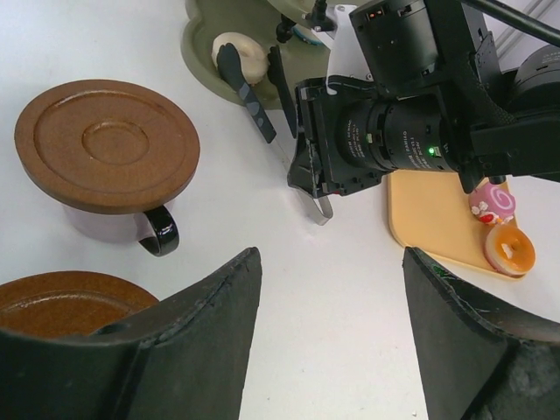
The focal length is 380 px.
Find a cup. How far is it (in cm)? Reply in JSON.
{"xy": [113, 229], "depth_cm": 30.1}
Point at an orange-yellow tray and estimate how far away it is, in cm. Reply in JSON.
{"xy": [427, 211], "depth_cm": 50.4}
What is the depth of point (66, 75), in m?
0.374
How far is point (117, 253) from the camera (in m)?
0.312
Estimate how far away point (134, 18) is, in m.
0.453
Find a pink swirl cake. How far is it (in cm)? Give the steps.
Position in the image: (493, 204)
Opposite edges: (469, 203), (515, 203)
Apparent span = 515 - 469 = 46 px
Physical span ≈ 6.5 cm
Distance = focal length * physical span / apparent span = 380 * 6.5 / 46 = 53.7 cm
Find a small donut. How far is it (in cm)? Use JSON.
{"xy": [509, 250], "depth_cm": 48.9}
